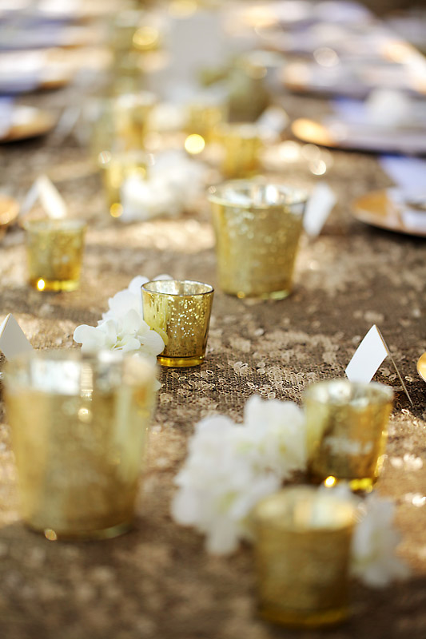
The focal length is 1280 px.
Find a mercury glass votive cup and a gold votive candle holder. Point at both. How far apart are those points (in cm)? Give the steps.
Mercury glass votive cup: at (304, 557), depth ≈ 61.0 cm
Gold votive candle holder: at (78, 438), depth ≈ 66.6 cm
Offset in the image plane ≈ 12.4 cm
Depth offset = 66.6 - 61.0 = 5.6 cm
Total distance = √(offset in the image plane² + depth offset²) = √(12.4² + 5.6²) = 13.6 cm
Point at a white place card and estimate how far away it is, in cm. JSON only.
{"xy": [371, 359], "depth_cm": 88.1}
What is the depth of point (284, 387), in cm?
90.0
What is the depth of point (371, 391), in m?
0.755
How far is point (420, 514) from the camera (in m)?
0.723
